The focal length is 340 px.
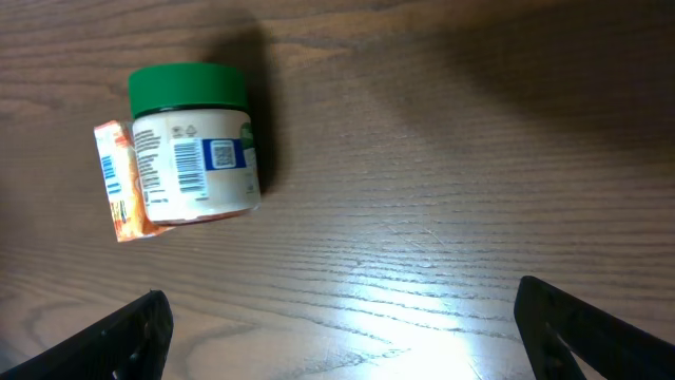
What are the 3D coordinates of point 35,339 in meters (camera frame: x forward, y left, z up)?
(0.356, 0.314, -0.158)

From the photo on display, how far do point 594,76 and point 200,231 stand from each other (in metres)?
0.261

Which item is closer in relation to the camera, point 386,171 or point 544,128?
point 544,128

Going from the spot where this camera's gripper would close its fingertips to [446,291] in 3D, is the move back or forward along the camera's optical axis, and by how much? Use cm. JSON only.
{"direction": "forward", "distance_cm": 10.4}

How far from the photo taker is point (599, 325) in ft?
0.218

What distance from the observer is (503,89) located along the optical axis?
0.177 m

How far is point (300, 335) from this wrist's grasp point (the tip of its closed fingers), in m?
0.160

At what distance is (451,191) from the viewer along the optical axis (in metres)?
0.191

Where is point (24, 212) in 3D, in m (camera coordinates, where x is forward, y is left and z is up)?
(0.336, 0.307, -0.024)

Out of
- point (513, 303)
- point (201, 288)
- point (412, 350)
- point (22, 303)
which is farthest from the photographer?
point (22, 303)

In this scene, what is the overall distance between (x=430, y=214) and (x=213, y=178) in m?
0.123

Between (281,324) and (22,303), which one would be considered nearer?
(281,324)

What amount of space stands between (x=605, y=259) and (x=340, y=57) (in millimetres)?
178

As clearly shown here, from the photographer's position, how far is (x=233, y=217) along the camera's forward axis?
248mm

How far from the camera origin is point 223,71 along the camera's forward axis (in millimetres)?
189

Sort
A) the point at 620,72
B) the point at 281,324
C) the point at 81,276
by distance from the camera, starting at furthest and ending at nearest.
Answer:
1. the point at 81,276
2. the point at 281,324
3. the point at 620,72

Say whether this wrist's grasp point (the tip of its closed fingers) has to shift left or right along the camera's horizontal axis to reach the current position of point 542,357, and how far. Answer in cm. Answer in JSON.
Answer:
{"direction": "right", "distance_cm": 5.2}

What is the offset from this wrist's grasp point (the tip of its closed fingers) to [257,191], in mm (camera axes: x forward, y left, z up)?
(112, 46, 33)

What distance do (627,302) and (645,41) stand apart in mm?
124

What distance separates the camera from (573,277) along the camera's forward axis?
0.174 meters

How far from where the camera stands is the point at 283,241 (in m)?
0.234

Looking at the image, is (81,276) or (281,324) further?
(81,276)

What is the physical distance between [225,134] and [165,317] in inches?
4.47

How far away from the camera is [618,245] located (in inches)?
6.53

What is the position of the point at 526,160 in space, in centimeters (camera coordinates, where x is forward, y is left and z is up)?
(17.6, -10.0, 1.4)

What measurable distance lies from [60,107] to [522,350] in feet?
1.307

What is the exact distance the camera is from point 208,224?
0.841 ft
